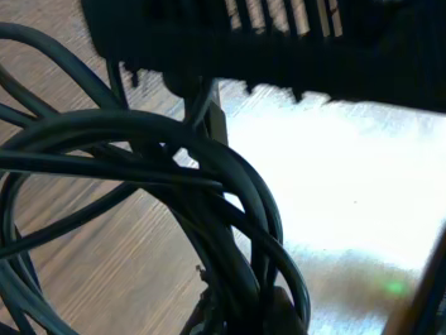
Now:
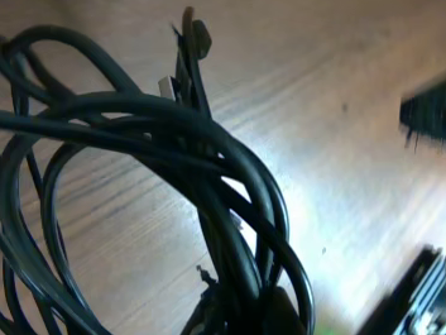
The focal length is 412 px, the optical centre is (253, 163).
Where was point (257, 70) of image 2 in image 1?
hidden
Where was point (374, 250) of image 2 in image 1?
[417, 184]
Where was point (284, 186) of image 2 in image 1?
[286, 147]
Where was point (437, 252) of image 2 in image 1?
out of view
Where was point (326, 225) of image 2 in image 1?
[350, 174]
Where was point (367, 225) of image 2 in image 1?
[399, 160]
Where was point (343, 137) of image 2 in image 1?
hidden
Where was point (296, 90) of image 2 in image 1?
hidden
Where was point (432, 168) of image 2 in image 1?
out of view
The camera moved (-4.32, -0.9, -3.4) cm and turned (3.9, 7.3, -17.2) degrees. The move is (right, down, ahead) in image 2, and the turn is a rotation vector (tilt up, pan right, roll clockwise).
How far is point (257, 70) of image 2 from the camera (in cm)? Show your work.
Match in image 1: hidden, so can't triangulate
Estimated depth ≈ 32.3 cm
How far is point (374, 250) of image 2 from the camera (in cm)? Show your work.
Match in image 1: (417, 184)
Lens distortion: small
With the camera's turn undone = (417, 184) rotated by (-3.9, -7.3, 17.2) degrees = (344, 249)
Parallax in x = 344 - 374 = -30 px
Pixels from centre = 344 - 253 = 91 px
Depth = (focal length * move right - pixels from centre * move ahead) / parallax = (412 * (-4.32) - 91 * (-3.4)) / (-30) = (-1779.84 - (-309.4)) / (-30) = -1470.44 / (-30) = 49.0 cm
